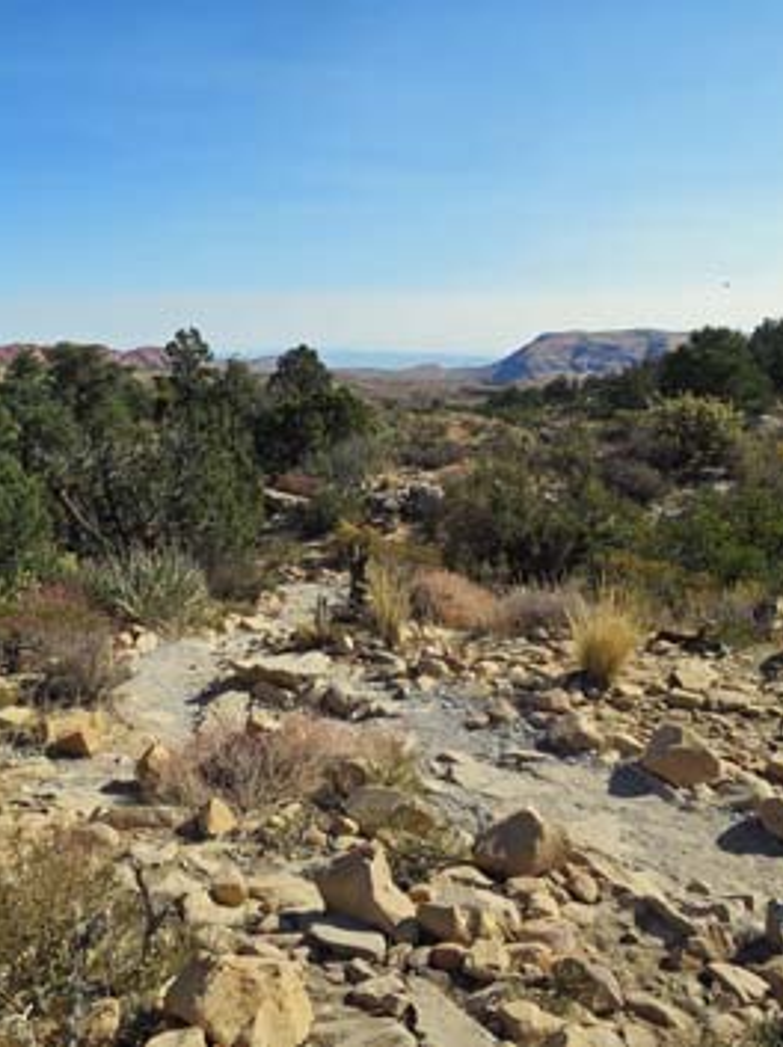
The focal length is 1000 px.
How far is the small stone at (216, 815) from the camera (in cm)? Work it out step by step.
Edges: (195, 818), (237, 818)
Real size: about 20.7 cm
Apparent size = 237 - 195 = 42 px
Distance = focal length * real size / apparent size = 1000 * 20.7 / 42 = 492.9 cm
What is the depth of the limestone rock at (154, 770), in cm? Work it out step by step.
Edges: (163, 743), (142, 791)
Real size: about 28.6 cm
Apparent size = sqrt((163 - 142)^2 + (791 - 743)^2) = 52 px
Distance = focal length * real size / apparent size = 1000 * 28.6 / 52 = 550.0 cm
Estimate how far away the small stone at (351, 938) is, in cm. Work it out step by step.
Edges: (306, 931), (387, 952)
Real size: about 30.7 cm
Apparent size = sqrt((387 - 306)^2 + (952 - 931)^2) = 84 px
Distance = focal length * real size / apparent size = 1000 * 30.7 / 84 = 365.5 cm
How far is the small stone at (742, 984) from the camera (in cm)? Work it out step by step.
Edges: (712, 962), (764, 998)
Real size: about 24.0 cm
Apparent size = sqrt((764 - 712)^2 + (998 - 962)^2) = 63 px
Distance = focal length * real size / apparent size = 1000 * 24.0 / 63 = 381.0 cm
